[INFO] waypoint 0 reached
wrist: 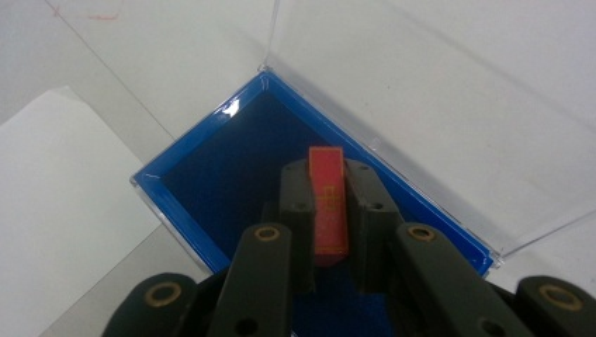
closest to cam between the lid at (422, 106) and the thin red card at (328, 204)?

The thin red card.

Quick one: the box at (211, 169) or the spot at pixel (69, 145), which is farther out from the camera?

The spot at pixel (69, 145).

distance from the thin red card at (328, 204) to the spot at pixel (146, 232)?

0.097 m.

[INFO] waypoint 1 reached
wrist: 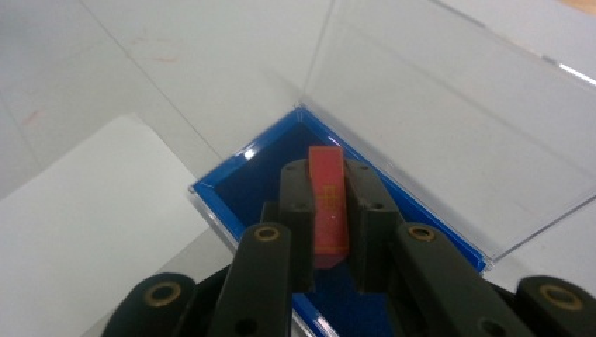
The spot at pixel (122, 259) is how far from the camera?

0.168 m.

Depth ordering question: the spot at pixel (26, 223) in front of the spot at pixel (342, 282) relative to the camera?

No.

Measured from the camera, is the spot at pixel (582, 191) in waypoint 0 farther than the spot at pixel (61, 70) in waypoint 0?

No.

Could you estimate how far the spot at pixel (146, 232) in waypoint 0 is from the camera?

0.143 m.

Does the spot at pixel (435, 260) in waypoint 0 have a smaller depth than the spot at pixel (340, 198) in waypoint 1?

Yes.

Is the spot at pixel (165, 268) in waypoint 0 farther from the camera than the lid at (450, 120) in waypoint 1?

No.

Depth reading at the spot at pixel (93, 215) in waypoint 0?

0.147 m.

